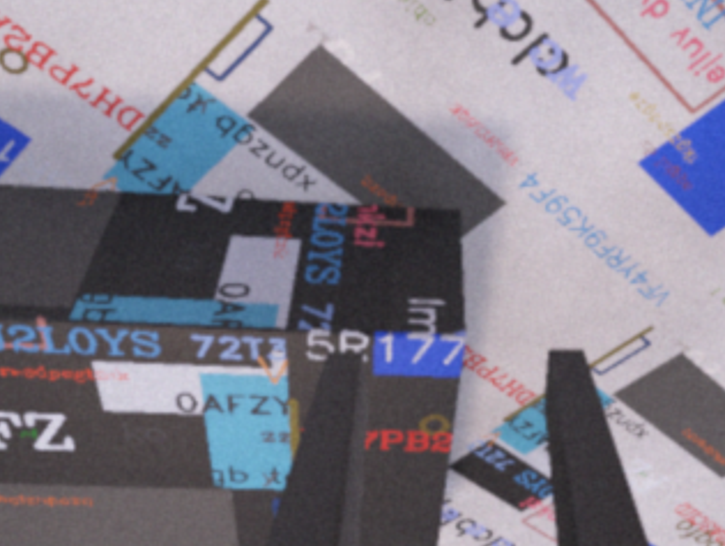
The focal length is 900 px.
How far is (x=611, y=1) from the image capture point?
0.230m

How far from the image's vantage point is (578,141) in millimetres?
259

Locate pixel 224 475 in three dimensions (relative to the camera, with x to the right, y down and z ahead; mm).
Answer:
(-40, 61, 280)

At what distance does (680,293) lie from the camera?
0.971ft

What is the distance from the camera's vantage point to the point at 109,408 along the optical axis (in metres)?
0.261

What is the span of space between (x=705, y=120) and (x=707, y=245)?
4.8cm

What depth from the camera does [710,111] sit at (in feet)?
0.818

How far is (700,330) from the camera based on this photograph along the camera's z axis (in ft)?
1.007

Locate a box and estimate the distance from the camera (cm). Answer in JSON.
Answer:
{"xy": [72, 406], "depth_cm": 26.1}

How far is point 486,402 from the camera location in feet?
1.107

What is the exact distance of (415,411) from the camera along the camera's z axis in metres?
0.256

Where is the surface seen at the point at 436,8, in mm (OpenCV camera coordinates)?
(20, -70, 235)
